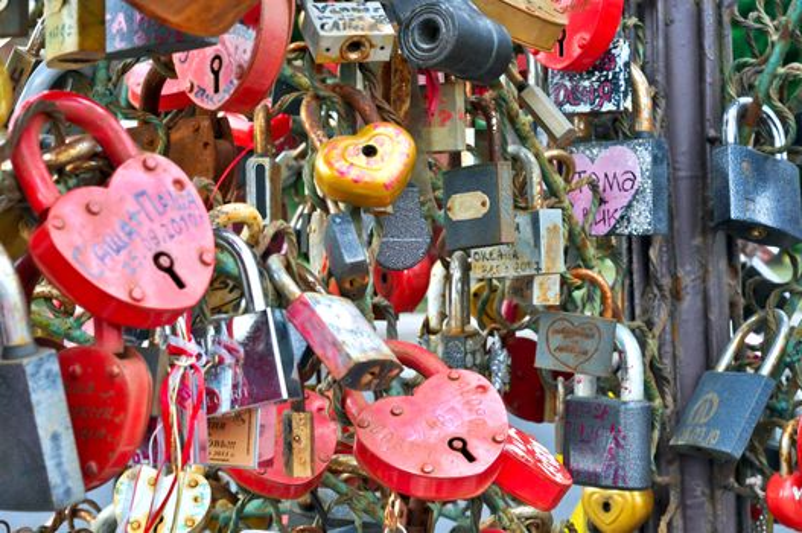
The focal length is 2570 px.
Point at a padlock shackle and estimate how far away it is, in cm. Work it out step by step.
Pixel: (81, 119)
Endpoints: (17, 175), (110, 113)
Span in pixels = sqrt((110 - 17)**2 + (175 - 113)**2) = 112 px
Real span ~ 4.5 cm
Depth = focal length * real span / span in pixels = 2570 * 4.5 / 112 = 103.3 cm
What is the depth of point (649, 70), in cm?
180.9
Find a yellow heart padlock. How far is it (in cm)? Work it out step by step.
Pixel: (359, 154)
Endpoints: (309, 93), (396, 197)
Span in pixels = sqrt((396 - 309)**2 + (197 - 93)**2) = 136 px
Real span ~ 6.4 cm
Depth = focal length * real span / span in pixels = 2570 * 6.4 / 136 = 120.9 cm
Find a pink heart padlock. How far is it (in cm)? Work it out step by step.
Pixel: (114, 223)
Endpoints: (29, 101), (178, 314)
Span in pixels = sqrt((178 - 29)**2 + (314 - 101)**2) = 260 px
Real span ~ 10.2 cm
Depth = focal length * real span / span in pixels = 2570 * 10.2 / 260 = 100.8 cm
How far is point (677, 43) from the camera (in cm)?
180.8
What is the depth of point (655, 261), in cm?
178.5
